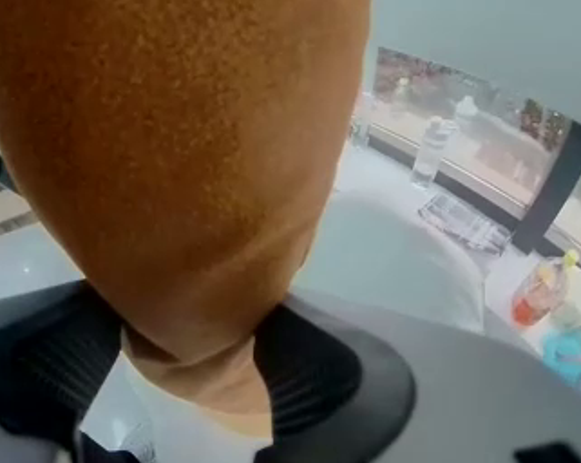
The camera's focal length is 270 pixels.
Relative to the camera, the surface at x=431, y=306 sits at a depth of 0.610 m.
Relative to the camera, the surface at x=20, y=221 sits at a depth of 1.048 m.
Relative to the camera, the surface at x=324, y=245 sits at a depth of 0.753 m.
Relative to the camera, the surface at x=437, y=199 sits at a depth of 0.856 m.
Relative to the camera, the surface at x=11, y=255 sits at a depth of 0.956 m.
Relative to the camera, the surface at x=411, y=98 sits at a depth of 1.054 m.
